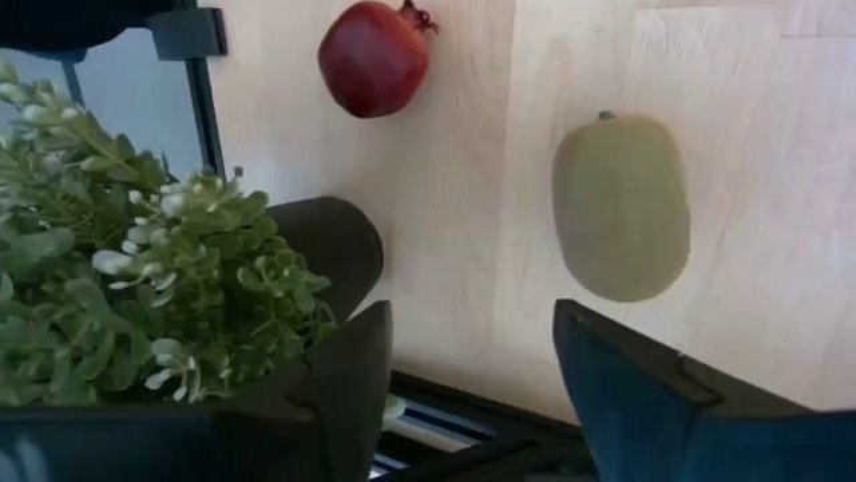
**When you look at this picture and think about how far things are from the camera, which would you say is nearer, the dark red fruit at (375, 56) or the brown-green kiwi at (622, 202)?**
The brown-green kiwi, I think.

**I'm curious how long the brown-green kiwi at (622, 202) is. (in cm)**
Probably 7.0 cm.

